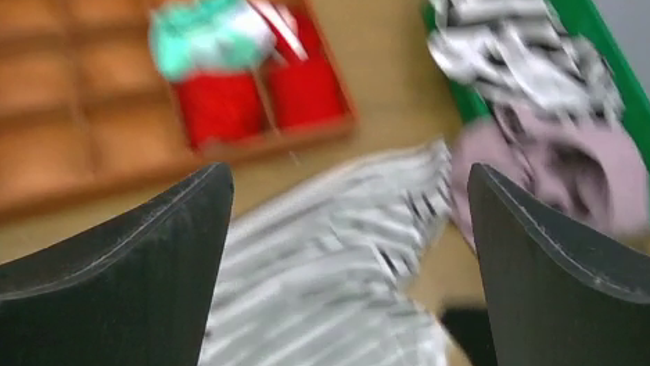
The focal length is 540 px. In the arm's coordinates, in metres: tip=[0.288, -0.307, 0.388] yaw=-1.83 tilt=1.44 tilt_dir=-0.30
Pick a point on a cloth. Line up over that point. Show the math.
Cloth: at (318, 347)
Going straight down, the gripper lands at: (239, 351)
Gap right in the picture ≈ 0.065 m
Gap up in the picture ≈ 0.008 m
Picture right, in the arm's axes = (cos(yaw), sin(yaw)) = (cos(-1.83), sin(-1.83)) = (-0.256, -0.967)
Picture up, in the arm's axes = (-sin(yaw), cos(yaw)) = (0.967, -0.256)
Move = gap right * picture right + gap up * picture up = 0.065 * (-0.256, -0.967) + 0.008 * (0.967, -0.256) = (-0.009, -0.065) m
Goal = tip + move = (0.288, -0.307) + (-0.009, -0.065) = (0.279, -0.372) m
Length of the move = sqrt((-0.009)^2 + (-0.065)^2) = 0.066 m
Lined up to begin with (within 0.02 m)? 0.066 >= 0.02, so no
